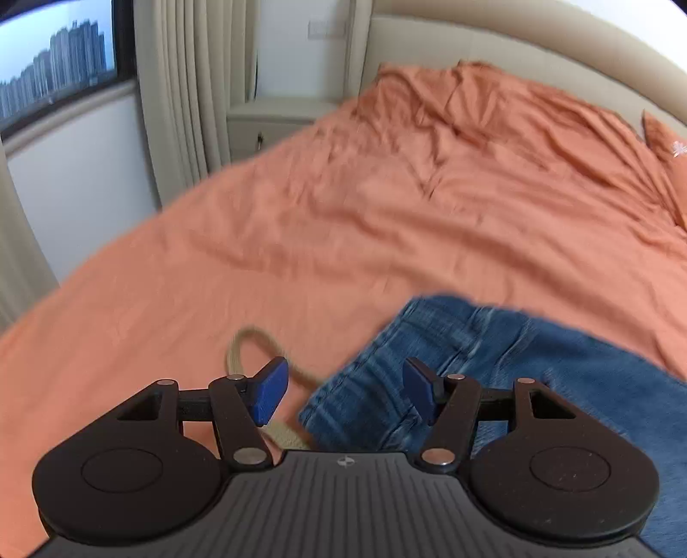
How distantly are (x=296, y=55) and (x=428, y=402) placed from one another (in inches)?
59.75

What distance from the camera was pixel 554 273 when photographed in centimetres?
30.8

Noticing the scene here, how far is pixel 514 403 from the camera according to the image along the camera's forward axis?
79mm

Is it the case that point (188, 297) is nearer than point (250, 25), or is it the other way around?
point (188, 297)

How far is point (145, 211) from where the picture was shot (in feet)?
3.385

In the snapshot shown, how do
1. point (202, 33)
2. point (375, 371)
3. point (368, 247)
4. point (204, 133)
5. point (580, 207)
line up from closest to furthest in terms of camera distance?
point (375, 371)
point (368, 247)
point (580, 207)
point (202, 33)
point (204, 133)

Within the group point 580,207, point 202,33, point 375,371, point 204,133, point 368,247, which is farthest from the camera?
point 204,133

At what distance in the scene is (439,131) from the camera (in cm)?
62.6

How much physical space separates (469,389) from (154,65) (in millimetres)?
1094

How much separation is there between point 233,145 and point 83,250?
2.284 ft

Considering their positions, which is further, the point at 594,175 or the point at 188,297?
the point at 594,175

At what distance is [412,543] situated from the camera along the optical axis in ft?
0.125

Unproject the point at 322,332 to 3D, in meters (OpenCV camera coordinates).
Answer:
(-0.016, 0.035, 0.244)

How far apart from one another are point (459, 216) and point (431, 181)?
0.441 ft

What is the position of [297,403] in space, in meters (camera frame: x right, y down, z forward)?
(-0.031, 0.077, 0.199)

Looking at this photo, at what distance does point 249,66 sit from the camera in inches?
45.01

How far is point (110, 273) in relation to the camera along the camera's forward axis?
0.861 feet

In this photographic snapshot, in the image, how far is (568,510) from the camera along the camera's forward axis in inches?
1.42

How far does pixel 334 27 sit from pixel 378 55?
0.304 meters

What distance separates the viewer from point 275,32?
3.567ft

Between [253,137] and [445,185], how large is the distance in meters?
0.905

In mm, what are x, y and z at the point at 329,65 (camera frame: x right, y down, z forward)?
(-60, -953, 1140)

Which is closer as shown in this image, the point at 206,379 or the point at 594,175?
the point at 206,379
